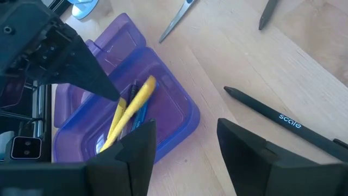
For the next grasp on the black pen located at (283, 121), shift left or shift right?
Looks like right.
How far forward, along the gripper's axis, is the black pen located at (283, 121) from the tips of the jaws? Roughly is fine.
Still 5 cm.
